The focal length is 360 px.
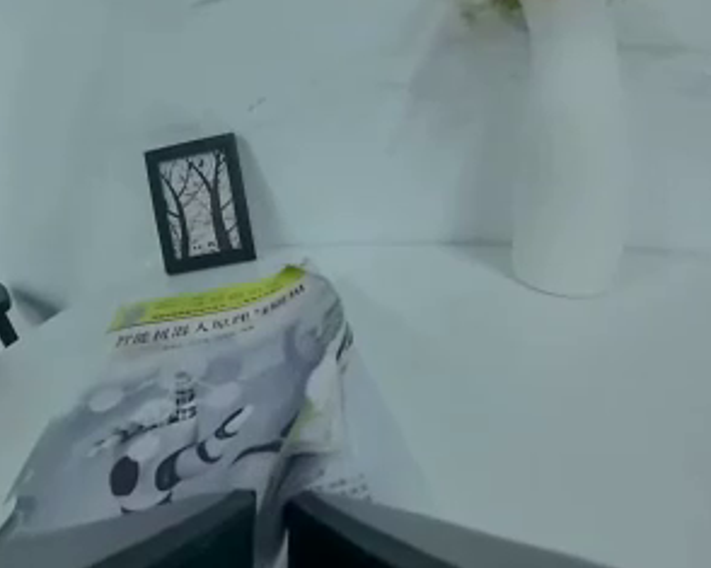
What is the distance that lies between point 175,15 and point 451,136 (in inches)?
13.63

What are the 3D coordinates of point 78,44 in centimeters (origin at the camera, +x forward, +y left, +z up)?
(37.0, 36.8, 35.4)

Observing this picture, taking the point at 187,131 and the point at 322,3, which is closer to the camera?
the point at 322,3

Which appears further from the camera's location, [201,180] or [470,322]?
[201,180]

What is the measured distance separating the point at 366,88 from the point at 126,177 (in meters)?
0.351

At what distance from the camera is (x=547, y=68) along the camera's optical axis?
0.869 feet

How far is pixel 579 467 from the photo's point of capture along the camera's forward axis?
15.4cm

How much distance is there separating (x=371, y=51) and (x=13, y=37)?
58.8 centimetres

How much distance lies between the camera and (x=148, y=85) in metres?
0.387

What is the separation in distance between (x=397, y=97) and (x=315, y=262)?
190mm

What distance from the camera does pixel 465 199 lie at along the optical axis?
389 mm

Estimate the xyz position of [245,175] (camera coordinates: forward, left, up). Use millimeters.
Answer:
(417, 128, 133)

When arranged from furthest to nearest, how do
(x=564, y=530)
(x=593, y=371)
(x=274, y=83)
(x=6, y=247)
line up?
(x=6, y=247) > (x=274, y=83) > (x=593, y=371) > (x=564, y=530)

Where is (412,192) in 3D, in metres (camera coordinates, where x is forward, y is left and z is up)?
(0.396, -0.062, 0.098)

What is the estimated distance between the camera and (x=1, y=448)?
0.147 metres

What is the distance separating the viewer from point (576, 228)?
28.5 cm

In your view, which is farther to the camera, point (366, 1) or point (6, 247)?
point (6, 247)

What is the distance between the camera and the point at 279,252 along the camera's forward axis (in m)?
0.431

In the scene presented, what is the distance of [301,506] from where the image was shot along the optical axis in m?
0.086

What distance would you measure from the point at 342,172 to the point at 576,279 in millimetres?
252

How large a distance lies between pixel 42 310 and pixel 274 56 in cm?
73.2

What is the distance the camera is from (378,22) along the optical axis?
33.0cm

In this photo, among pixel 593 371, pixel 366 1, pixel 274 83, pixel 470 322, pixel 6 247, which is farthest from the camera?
pixel 6 247
